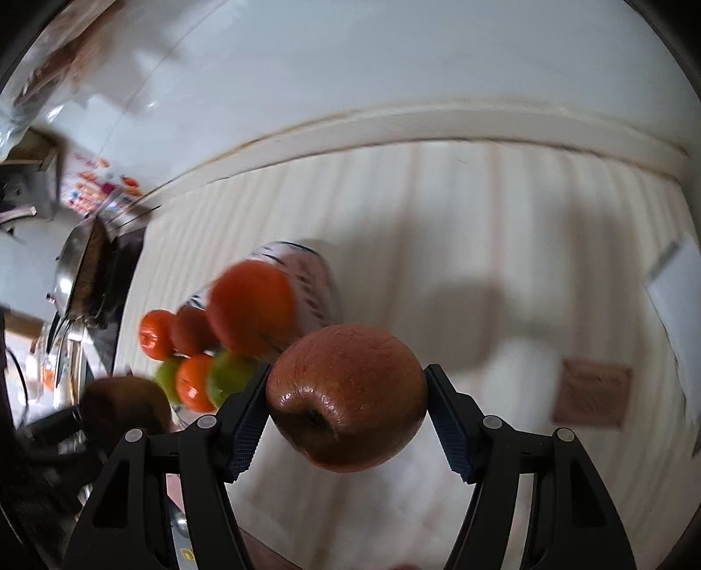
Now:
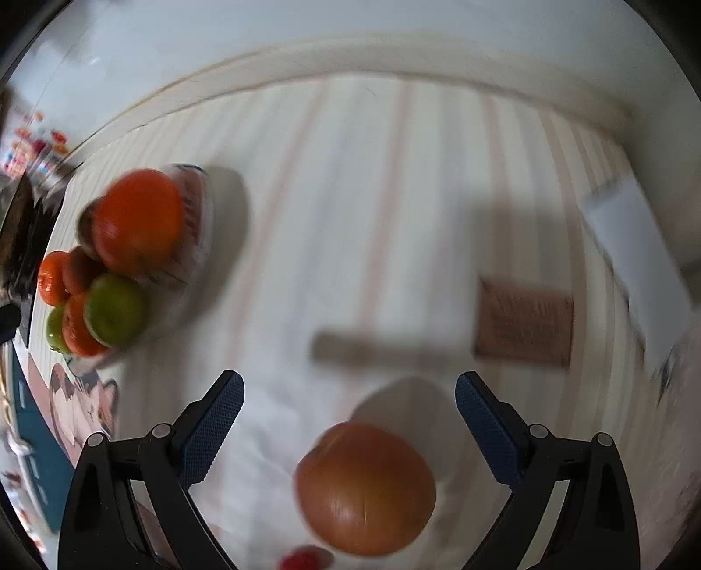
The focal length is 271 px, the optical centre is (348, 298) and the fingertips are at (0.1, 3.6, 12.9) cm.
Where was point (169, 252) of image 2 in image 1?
[293, 331]
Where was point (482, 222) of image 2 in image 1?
[565, 301]
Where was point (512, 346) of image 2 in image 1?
[581, 412]
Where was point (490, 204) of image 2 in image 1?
[572, 282]
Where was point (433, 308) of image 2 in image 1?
[524, 384]
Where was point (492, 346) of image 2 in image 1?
[565, 413]
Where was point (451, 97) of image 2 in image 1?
[535, 161]
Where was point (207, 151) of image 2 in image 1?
[310, 218]
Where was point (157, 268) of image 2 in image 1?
[278, 342]
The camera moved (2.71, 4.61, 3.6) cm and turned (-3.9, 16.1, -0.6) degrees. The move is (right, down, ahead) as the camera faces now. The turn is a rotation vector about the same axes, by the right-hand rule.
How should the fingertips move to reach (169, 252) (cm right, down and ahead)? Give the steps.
Match in image 1: (293, 331)
Lens distortion: too large to triangulate
Depth ~ 16.1 cm
Right of the camera ~ -12.8 cm
Down from the camera ~ -3.3 cm
Offset = (right, down, depth) - fingertips = (-12.8, -3.3, 16.1) - (0.1, 3.6, 12.9) = (-12.9, -6.9, 3.2) cm
Between the fingers? no
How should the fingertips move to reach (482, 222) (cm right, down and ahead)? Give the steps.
Match in image 1: (565, 301)
Lens distortion: too large to triangulate
Depth ~ 16.0 cm
Right of the camera ~ 8.9 cm
Down from the camera ~ -5.0 cm
Offset = (right, down, depth) - fingertips = (8.9, -5.0, 16.0) - (0.1, 3.6, 12.9) = (8.8, -8.6, 3.1) cm
Between the fingers? no
